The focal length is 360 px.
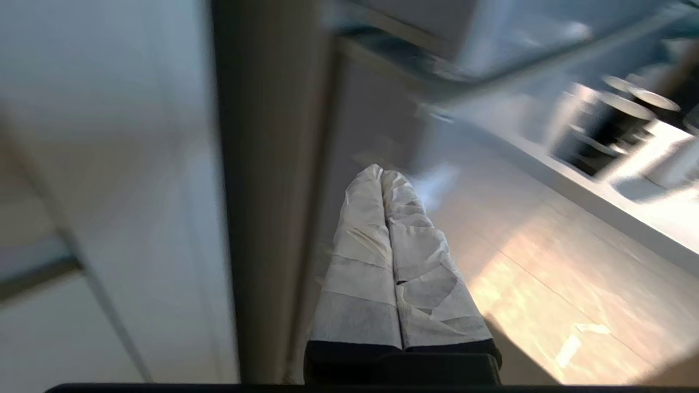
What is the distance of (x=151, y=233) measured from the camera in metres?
0.196

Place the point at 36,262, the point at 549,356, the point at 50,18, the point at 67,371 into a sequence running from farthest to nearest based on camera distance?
the point at 549,356
the point at 67,371
the point at 36,262
the point at 50,18

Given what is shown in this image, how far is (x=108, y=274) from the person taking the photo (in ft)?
0.619

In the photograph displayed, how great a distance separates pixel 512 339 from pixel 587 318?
1.258 feet

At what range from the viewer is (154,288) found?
0.220 m

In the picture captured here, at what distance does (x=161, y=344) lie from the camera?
25.4cm

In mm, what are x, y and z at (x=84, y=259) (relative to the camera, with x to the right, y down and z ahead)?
(-129, 29, 175)

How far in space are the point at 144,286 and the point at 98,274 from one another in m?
0.032

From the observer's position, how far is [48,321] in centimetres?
17.8

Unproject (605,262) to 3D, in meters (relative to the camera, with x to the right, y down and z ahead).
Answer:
(1.188, 0.284, 1.647)

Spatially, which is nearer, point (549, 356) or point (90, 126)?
point (90, 126)

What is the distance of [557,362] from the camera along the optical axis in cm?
132.2

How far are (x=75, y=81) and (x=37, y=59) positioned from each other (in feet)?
0.045

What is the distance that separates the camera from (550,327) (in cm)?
143.3

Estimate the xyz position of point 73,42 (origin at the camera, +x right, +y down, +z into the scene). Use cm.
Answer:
(-9.9, -5.7, 12.9)

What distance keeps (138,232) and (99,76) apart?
82 millimetres

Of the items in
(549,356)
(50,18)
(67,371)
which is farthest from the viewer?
(549,356)

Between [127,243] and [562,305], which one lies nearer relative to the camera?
[127,243]

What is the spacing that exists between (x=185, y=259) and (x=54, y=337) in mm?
73

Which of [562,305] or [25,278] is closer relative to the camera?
[25,278]

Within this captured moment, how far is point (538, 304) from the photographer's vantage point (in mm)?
1496

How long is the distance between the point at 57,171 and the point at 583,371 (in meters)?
1.638

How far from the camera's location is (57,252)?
6.44 inches
